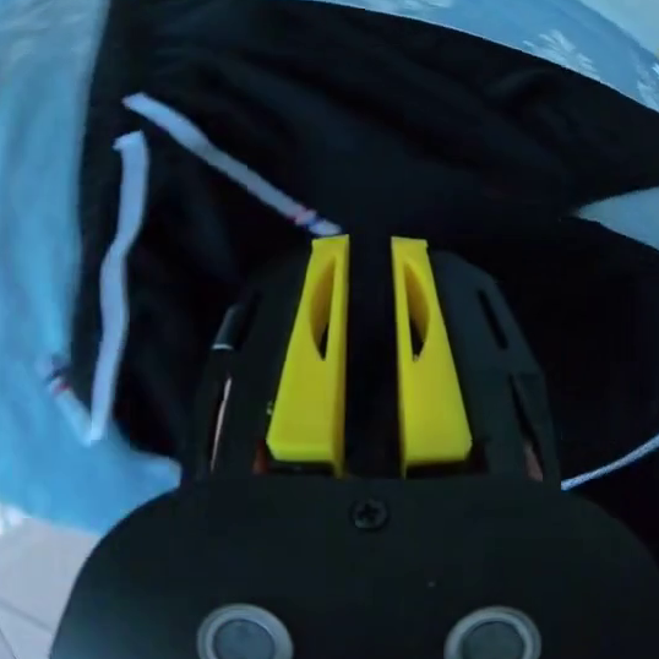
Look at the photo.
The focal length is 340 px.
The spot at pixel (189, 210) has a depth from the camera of 21.8 centimeters.
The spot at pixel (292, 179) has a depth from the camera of 24.0 centimeters.
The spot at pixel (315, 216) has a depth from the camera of 23.9 centimeters.
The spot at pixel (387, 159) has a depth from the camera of 25.1 centimeters.
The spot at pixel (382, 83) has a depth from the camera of 27.2 centimeters.
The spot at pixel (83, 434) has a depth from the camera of 20.2 centimeters.
